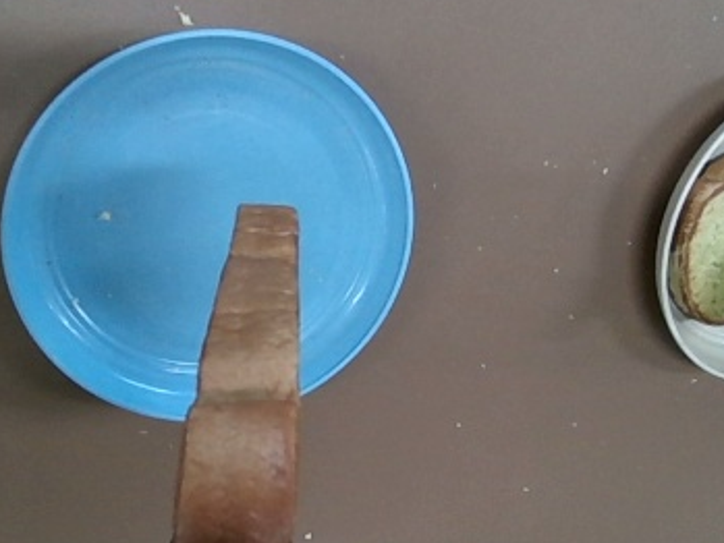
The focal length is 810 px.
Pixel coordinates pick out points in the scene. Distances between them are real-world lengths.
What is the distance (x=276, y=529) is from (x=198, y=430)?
0.065ft

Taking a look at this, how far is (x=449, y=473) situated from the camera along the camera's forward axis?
1.682 feet

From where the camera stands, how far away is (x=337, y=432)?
1.555 feet

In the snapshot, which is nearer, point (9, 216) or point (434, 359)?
point (9, 216)

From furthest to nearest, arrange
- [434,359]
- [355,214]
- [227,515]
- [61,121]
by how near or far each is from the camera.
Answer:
[434,359], [355,214], [61,121], [227,515]

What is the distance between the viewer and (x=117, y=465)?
43.4 cm

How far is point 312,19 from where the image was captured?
0.38m

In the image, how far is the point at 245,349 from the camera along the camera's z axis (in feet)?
0.49

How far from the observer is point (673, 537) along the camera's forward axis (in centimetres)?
60.3

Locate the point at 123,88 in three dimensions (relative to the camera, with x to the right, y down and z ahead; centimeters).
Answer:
(-10.7, -8.2, 35.0)

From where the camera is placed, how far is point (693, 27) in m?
0.46

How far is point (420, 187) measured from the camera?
434 millimetres

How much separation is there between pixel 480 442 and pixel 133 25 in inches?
12.66

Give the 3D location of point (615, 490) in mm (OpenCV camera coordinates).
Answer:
(170, 148, 566)

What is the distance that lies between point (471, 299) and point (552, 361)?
0.08 m

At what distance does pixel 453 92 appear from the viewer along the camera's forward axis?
1.381 feet

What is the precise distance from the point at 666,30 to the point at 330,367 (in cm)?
26.0

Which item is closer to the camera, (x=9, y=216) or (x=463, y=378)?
(x=9, y=216)

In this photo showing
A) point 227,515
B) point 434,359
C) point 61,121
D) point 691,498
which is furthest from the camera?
point 691,498

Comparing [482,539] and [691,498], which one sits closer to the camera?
[482,539]

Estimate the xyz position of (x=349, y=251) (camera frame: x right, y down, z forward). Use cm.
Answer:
(-0.7, -1.0, 41.9)

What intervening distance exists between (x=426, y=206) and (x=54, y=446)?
237 millimetres

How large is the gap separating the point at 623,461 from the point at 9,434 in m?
0.39
